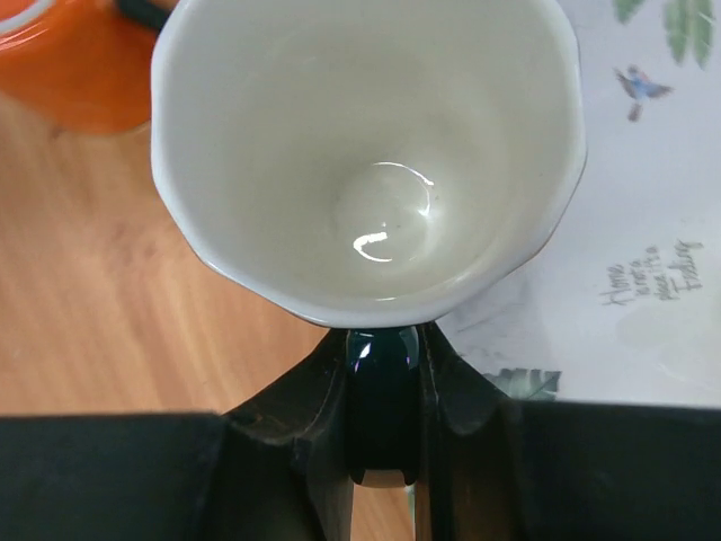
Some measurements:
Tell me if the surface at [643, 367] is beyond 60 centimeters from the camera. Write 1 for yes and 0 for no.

0

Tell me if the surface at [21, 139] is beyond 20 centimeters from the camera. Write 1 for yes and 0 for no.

1

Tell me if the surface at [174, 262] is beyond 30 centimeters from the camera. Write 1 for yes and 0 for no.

0

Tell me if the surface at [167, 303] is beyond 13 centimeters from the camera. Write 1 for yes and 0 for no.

1

